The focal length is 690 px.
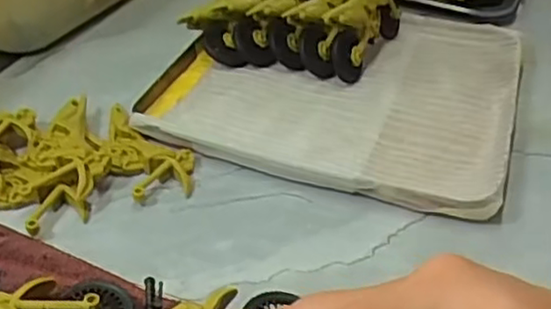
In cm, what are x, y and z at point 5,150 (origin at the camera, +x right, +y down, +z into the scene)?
(-16.3, -0.2, 41.6)

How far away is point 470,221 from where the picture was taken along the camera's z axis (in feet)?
1.333

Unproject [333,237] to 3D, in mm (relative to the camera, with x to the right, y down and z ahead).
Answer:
(33, 47, 391)

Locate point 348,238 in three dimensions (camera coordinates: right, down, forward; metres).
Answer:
(0.041, 0.047, 0.391)

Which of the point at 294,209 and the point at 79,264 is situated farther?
the point at 294,209

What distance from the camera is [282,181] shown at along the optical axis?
0.424 metres

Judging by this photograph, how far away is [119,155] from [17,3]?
0.153 meters

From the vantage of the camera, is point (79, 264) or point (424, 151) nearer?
point (79, 264)

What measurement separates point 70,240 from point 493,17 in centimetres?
41.4

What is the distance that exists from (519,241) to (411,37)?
236mm

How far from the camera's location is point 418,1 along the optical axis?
61.7 cm

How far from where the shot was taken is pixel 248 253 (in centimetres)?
37.7

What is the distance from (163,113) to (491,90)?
9.64 inches

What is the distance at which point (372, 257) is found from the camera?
379mm

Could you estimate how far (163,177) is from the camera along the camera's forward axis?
42.0 centimetres

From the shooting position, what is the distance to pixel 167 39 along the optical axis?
54.9cm

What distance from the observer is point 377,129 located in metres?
0.475

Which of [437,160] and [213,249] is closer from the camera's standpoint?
[213,249]

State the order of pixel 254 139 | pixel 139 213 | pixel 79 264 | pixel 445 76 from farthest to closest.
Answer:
pixel 445 76, pixel 254 139, pixel 139 213, pixel 79 264

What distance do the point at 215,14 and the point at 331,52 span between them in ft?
0.297

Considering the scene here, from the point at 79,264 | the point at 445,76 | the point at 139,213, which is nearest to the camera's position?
the point at 79,264

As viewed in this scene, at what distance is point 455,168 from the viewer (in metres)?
0.438

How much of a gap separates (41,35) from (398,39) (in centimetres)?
28.8
